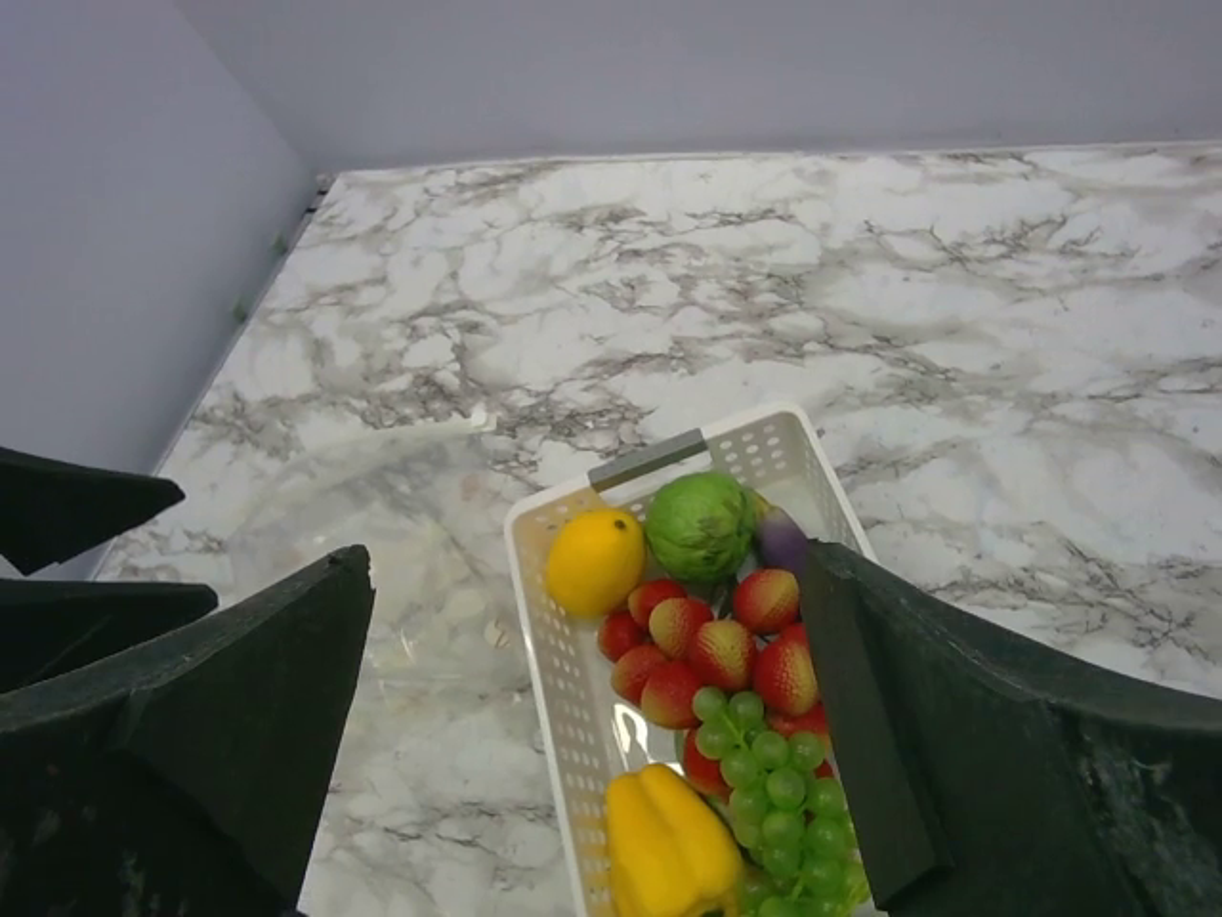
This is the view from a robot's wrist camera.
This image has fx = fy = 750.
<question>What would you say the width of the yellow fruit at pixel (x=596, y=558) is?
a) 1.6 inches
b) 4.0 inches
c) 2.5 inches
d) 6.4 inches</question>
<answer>c</answer>
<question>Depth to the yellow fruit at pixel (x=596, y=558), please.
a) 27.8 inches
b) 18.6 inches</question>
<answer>b</answer>
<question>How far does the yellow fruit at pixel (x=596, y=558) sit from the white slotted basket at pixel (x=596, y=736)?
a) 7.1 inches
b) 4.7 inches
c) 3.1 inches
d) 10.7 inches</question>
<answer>b</answer>
